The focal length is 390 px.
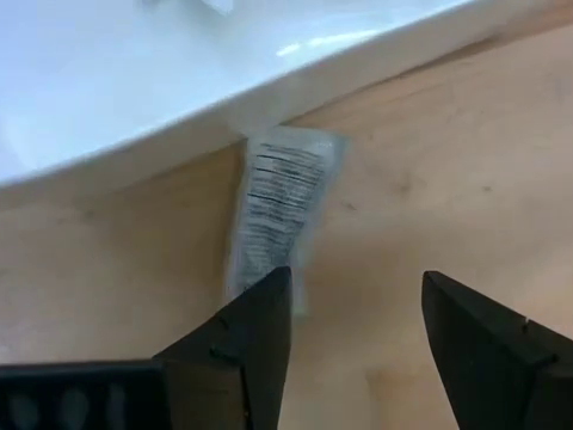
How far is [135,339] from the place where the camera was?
124 millimetres

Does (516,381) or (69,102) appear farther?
(69,102)

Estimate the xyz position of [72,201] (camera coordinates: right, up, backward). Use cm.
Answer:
(-6.3, 0.4, -12.1)

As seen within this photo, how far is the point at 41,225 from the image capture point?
121mm

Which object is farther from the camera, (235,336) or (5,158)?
(5,158)

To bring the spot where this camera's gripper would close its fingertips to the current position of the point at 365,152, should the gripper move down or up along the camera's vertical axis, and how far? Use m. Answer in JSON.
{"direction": "up", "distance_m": 0.041}

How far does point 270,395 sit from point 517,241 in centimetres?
10.4

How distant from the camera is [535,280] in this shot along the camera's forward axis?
132 mm

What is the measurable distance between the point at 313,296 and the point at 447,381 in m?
0.051

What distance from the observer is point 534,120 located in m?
0.130

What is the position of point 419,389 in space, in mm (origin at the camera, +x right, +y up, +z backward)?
(46, -61, -129)

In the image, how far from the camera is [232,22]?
117mm

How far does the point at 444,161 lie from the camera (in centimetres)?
12.9

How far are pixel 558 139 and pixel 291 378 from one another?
12.7cm

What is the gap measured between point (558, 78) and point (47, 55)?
0.545 ft

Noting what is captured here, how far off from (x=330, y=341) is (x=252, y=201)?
0.174 ft

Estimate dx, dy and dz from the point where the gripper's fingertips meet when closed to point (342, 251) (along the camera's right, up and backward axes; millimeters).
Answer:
(-3, 8, -19)

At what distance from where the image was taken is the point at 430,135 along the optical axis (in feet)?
0.421

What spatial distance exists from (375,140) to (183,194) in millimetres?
64

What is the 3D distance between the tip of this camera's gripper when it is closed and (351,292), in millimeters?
20

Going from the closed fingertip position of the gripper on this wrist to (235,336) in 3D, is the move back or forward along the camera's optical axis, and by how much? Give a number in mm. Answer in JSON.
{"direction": "back", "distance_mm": 39}

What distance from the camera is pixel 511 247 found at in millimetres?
131

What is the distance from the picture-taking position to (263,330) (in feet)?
0.240

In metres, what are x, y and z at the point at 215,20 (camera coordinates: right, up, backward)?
(-0.021, 0.057, -0.116)

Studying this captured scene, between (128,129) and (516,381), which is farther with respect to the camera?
(128,129)
